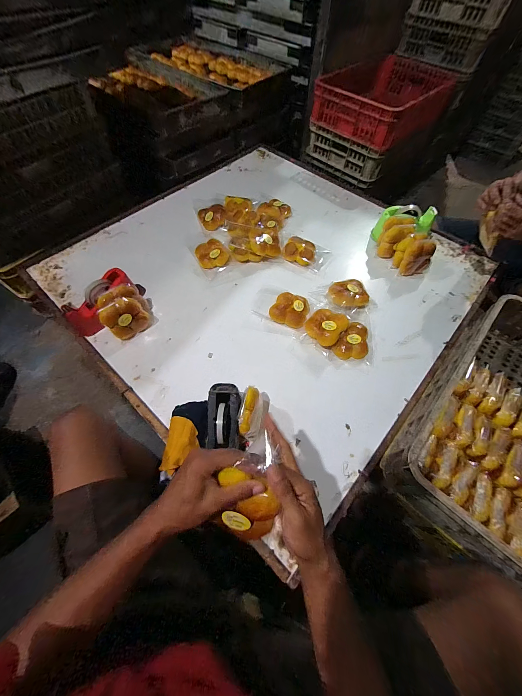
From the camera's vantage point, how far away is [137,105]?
116.4 cm

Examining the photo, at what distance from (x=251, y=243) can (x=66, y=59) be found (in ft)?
2.32

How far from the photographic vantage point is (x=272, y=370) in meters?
0.73

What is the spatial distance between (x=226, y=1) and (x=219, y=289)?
1.53 m

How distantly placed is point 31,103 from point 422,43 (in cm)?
167.2

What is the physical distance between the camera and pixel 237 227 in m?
0.95

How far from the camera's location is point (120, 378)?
0.71 metres

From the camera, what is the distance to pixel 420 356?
2.443ft

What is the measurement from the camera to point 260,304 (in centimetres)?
82.0

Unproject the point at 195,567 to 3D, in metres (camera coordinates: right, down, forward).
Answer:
(-0.123, 0.413, 0.494)

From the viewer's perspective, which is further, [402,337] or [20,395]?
[20,395]

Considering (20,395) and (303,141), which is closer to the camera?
(20,395)

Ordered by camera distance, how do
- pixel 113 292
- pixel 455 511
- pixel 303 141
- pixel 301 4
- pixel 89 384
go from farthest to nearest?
pixel 303 141
pixel 301 4
pixel 89 384
pixel 113 292
pixel 455 511

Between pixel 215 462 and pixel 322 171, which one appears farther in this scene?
pixel 322 171

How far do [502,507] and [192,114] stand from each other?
4.762 ft

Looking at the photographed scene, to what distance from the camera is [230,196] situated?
1.06m

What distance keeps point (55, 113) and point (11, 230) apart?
1.299 feet

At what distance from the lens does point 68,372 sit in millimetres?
986

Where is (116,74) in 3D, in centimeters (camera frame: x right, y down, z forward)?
(-61.8, -117.3, 112.8)

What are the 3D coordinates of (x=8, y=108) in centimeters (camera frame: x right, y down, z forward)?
(-69.7, -66.0, 72.5)

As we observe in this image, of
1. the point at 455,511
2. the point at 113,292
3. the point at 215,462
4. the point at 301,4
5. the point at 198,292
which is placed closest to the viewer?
the point at 215,462

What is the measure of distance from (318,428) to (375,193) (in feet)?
5.22

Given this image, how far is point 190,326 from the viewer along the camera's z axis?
798 mm
